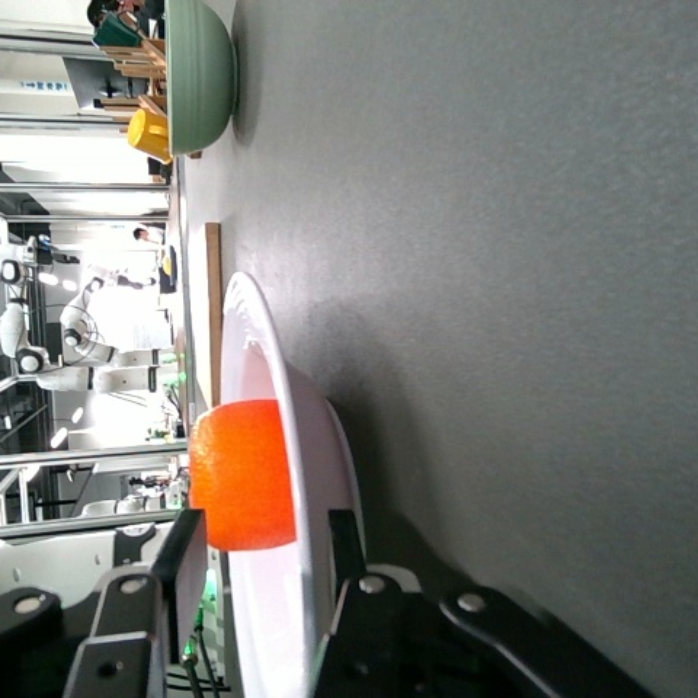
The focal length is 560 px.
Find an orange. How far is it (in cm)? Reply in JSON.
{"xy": [242, 483], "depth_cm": 19.5}
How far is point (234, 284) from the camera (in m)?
0.25
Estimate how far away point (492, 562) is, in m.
0.12
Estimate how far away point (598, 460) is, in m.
0.09
